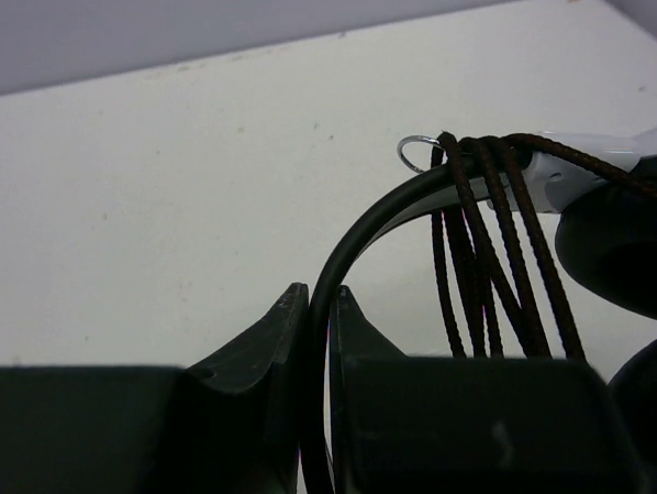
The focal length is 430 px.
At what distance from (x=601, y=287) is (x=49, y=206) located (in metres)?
0.49

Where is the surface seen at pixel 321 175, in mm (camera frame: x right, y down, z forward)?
(-8, -78, 471)

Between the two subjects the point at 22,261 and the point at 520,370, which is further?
the point at 22,261

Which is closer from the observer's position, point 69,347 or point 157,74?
point 69,347

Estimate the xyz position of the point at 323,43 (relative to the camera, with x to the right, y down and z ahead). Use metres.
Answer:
(-0.007, -0.291, 0.611)

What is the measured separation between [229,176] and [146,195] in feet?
0.29

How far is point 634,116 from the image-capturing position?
0.53 m

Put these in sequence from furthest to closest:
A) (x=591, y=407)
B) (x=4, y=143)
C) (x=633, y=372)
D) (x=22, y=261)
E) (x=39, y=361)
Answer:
(x=4, y=143), (x=22, y=261), (x=39, y=361), (x=633, y=372), (x=591, y=407)

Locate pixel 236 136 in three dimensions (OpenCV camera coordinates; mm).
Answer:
(-107, -129, 504)

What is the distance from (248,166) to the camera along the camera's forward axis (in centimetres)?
47.8

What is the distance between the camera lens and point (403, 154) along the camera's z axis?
0.47m

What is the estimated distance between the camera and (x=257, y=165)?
0.48 metres

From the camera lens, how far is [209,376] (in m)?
0.07

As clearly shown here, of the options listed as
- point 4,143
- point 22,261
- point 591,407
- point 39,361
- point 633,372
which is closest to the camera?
point 591,407

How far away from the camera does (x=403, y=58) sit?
0.59 meters

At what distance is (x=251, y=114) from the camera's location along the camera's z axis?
525 mm

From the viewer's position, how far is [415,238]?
1.395 feet

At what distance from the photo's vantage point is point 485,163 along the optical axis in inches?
4.96

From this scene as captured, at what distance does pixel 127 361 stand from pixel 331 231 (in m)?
0.21

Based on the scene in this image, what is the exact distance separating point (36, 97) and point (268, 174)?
1.078 feet

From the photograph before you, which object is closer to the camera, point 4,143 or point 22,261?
point 22,261

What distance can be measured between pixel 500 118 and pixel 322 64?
24.6 cm

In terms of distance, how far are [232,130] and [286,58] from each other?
0.511 feet
